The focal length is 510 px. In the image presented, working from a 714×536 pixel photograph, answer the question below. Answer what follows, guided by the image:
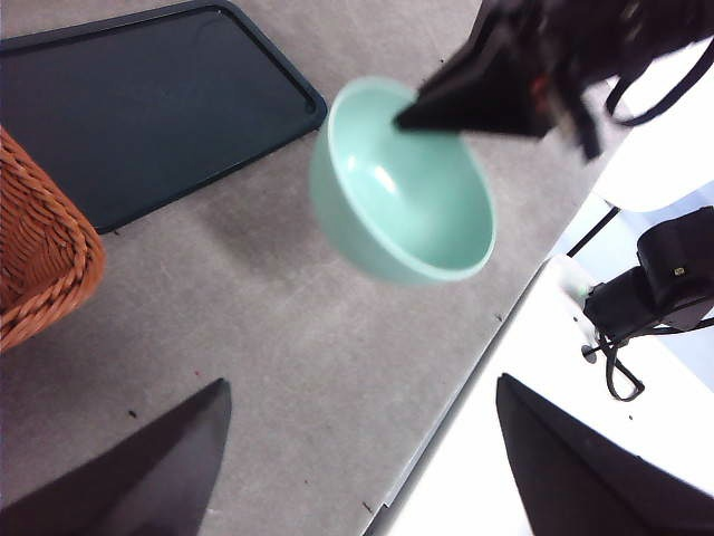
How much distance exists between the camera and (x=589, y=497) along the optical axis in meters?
0.080

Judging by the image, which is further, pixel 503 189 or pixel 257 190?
pixel 503 189

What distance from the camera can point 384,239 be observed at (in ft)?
0.834

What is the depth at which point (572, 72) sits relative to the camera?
272 mm

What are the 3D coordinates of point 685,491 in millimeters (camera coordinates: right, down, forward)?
(47, 33, 74)

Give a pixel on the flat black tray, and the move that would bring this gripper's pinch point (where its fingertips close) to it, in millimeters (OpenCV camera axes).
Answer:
(144,99), offset (-174, -162, 276)

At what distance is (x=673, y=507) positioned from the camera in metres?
0.070

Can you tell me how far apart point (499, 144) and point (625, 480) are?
591 millimetres

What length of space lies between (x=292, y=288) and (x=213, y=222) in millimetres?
77

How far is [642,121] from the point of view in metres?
0.324

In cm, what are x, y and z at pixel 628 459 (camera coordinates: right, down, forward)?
(4.3, 3.1, 8.3)

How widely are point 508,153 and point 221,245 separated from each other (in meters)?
0.395

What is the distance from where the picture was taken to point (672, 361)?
571 millimetres

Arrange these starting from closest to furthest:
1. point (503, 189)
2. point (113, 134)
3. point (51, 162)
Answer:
point (51, 162) → point (113, 134) → point (503, 189)

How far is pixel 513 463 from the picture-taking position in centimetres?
11.1

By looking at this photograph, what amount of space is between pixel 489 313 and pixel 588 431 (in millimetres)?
389

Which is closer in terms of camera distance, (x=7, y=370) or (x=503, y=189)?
(x=7, y=370)

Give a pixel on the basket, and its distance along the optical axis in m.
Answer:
(38,258), 0.278 m

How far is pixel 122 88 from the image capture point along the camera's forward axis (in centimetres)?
39.4
